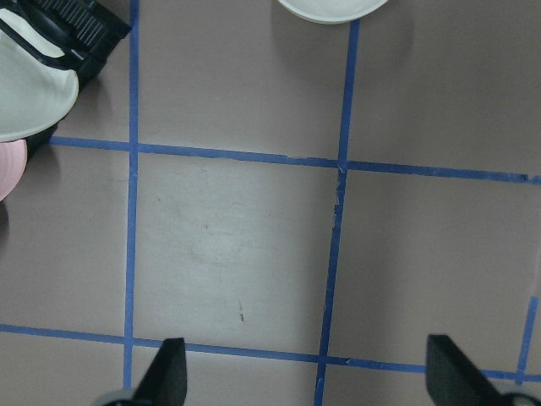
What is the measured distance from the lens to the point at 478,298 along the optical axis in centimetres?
46.4

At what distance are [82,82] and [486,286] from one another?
0.512m

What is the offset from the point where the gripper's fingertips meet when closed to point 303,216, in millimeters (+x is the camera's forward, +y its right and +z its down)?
(295, 23, -44)

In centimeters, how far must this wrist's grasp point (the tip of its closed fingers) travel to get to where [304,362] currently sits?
35.3

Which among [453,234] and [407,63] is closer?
[407,63]

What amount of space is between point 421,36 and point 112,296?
1.522 feet

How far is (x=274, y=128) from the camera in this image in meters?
0.441

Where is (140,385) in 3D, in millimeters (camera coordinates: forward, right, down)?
(115, -39, 53)

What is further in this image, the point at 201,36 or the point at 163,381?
the point at 201,36

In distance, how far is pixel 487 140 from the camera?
1.426ft

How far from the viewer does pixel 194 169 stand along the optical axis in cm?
45.1

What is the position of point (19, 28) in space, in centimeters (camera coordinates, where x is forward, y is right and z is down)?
(41.3, -26.8, -18.7)

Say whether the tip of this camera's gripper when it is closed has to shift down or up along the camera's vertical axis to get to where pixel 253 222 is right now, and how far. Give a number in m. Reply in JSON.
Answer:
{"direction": "up", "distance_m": 0.036}

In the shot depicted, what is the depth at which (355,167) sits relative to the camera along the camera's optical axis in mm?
445

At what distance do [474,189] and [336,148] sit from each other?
0.163 m

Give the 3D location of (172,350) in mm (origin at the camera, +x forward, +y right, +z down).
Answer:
(135, -35, 50)

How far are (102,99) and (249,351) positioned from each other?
34.5 centimetres

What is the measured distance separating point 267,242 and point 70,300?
0.254 m

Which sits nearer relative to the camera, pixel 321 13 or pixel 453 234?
pixel 321 13

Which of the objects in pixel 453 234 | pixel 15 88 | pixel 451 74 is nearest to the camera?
pixel 15 88

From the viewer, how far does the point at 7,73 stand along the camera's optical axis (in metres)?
0.393

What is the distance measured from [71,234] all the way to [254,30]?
0.317 m

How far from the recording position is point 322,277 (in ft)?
1.531

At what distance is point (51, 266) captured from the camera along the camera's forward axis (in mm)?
475

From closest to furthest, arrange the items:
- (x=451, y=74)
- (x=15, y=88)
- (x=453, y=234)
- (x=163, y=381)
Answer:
(x=163, y=381)
(x=15, y=88)
(x=451, y=74)
(x=453, y=234)

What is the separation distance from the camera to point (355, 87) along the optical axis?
0.431 meters

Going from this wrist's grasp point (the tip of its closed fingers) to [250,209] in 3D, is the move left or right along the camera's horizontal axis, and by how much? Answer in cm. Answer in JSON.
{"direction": "left", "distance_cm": 3.8}
